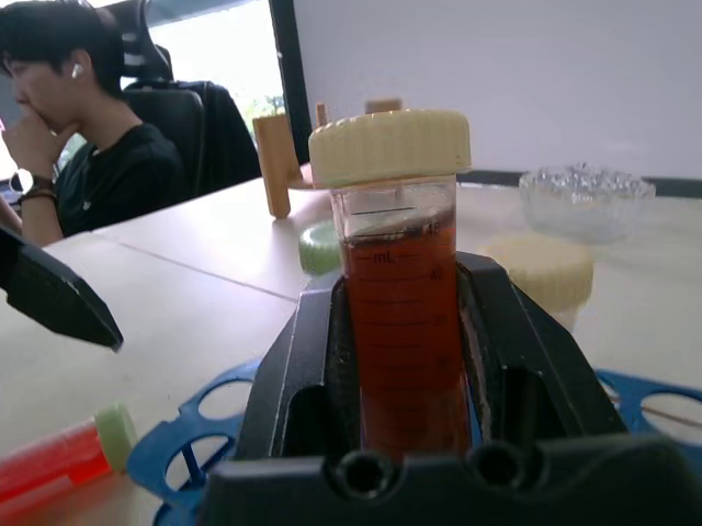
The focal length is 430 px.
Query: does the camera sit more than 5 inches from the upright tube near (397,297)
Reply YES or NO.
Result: NO
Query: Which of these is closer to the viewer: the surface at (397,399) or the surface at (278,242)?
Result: the surface at (397,399)
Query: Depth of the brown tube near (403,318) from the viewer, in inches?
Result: about 3.3 inches
